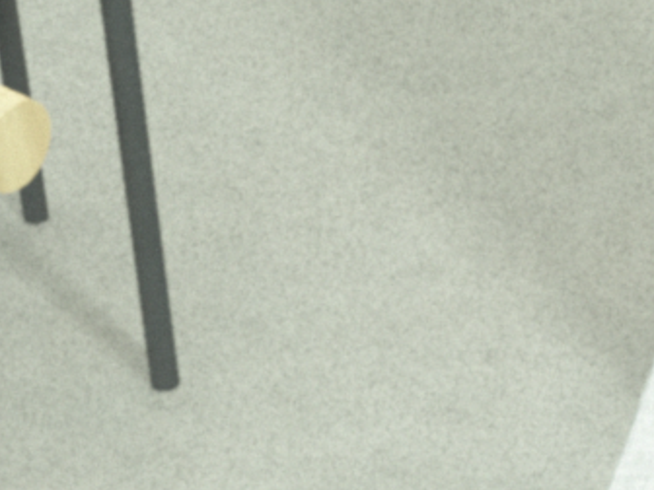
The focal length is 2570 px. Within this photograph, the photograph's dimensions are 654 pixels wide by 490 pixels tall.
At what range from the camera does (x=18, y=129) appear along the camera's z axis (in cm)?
77.7

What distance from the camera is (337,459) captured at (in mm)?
2291

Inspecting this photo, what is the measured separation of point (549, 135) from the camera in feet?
9.19

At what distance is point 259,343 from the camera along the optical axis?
97.36 inches
